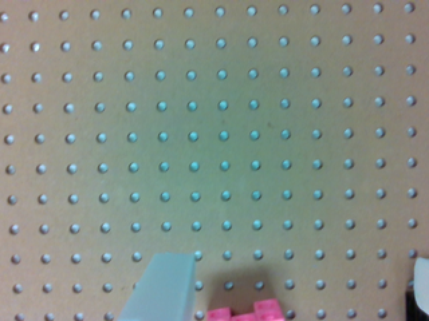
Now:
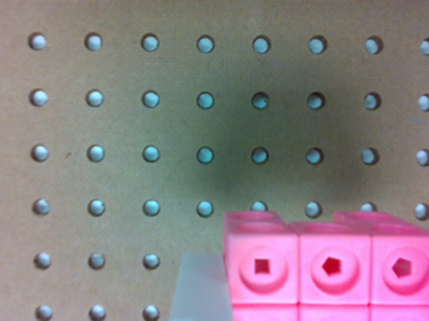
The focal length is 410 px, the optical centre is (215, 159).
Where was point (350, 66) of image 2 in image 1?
[275, 237]
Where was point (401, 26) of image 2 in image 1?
[302, 215]
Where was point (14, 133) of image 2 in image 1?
[92, 278]
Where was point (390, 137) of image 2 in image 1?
[299, 275]
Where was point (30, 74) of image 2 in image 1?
[100, 247]
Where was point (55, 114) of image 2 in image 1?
[115, 268]
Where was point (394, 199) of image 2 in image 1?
[303, 309]
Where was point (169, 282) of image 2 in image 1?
out of view
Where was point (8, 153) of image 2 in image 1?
[89, 289]
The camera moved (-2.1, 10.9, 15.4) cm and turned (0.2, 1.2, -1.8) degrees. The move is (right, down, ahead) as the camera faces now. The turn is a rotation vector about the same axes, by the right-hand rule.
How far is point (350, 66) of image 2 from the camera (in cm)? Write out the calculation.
Match in image 1: (275, 237)
Lens distortion: small
Corrected for the turn = (275, 237) rotated by (-0.2, -1.2, 1.8) degrees = (264, 240)
Disparity in y = 240 − 66 = 174 px
Pixels from centre = 240 − 159 = 81 px
Depth = (focal length × move down − pixels from centre × move ahead) / disparity = (410 × 10.9 − 81 × 15.4) / 174 = (4469 − 1247.4) / 174 = 3221.6 / 174 = 18.5 cm
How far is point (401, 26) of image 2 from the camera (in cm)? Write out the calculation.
Match in image 1: (302, 215)
Lens distortion: small
Corrected for the turn = (302, 215) rotated by (-0.2, -1.2, 1.8) degrees = (291, 219)
Disparity in y = 219 − 26 = 193 px
Pixels from centre = 219 − 159 = 60 px
Depth = (focal length × move down − pixels from centre × move ahead) / disparity = (410 × 10.9 − 60 × 15.4) / 193 = (4469 − 924) / 193 = 3545 / 193 = 18.4 cm
